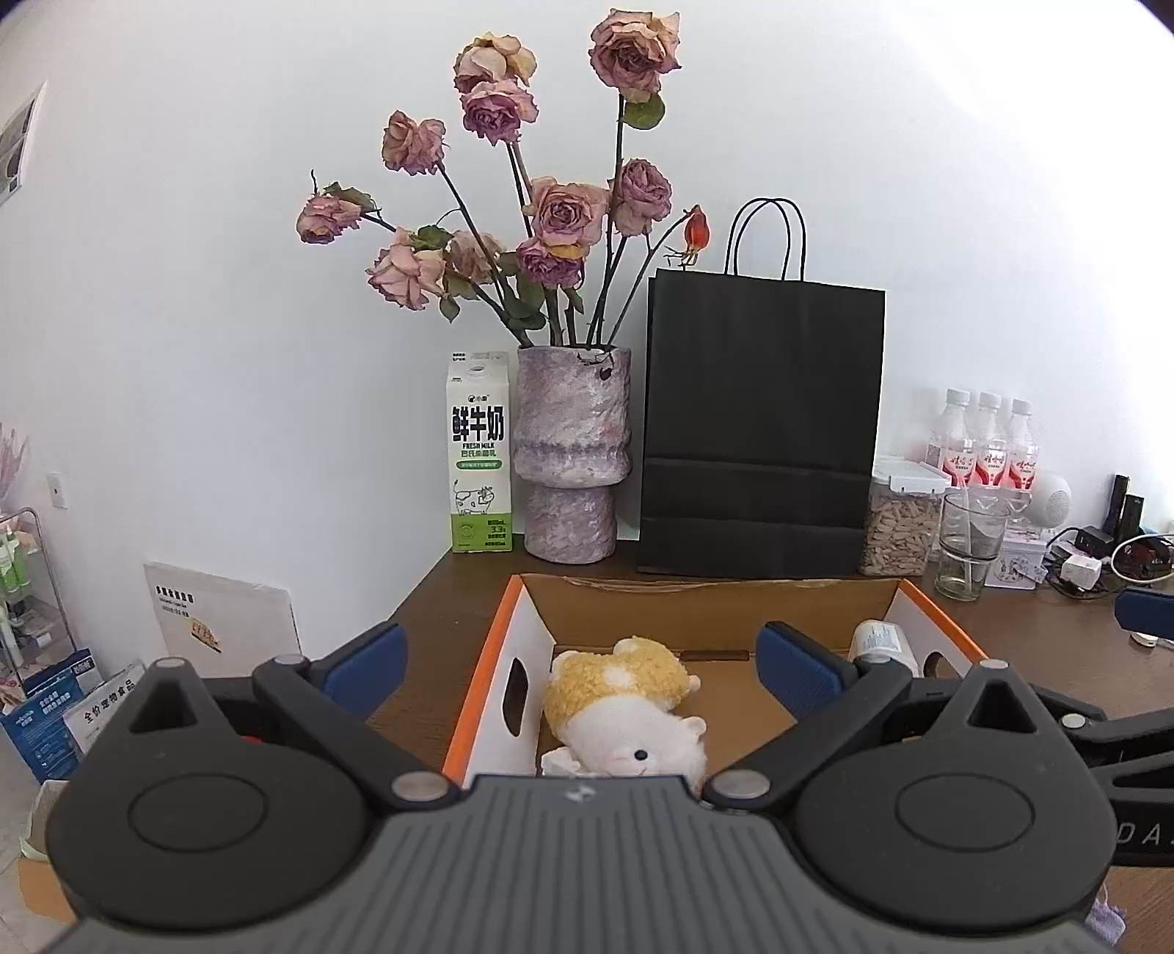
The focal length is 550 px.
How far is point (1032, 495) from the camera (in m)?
0.580
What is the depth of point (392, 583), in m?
0.790
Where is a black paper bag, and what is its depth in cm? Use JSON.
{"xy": [764, 372], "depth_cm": 54.3}
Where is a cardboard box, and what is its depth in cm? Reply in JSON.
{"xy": [711, 624], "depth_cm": 42.6}
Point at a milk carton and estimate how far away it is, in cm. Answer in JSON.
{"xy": [478, 379], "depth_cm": 59.6}
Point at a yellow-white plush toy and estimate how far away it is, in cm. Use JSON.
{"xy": [605, 707], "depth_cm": 29.5}
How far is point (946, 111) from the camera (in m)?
0.495
